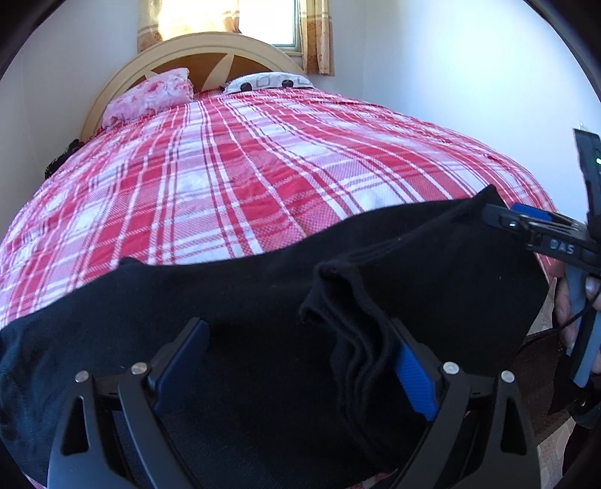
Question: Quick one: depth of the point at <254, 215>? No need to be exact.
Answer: Looks like 19cm.

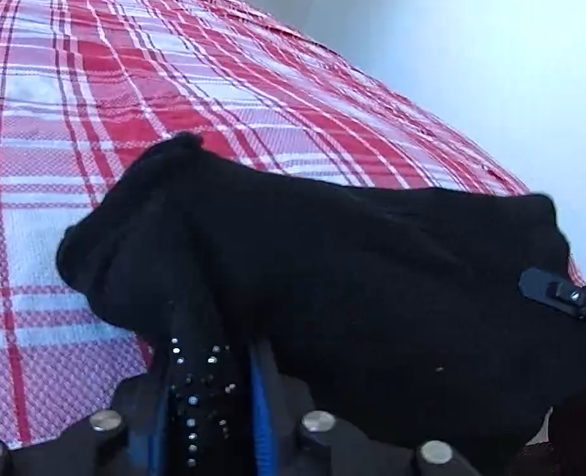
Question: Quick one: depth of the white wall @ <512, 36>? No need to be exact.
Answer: Looks like 134cm.

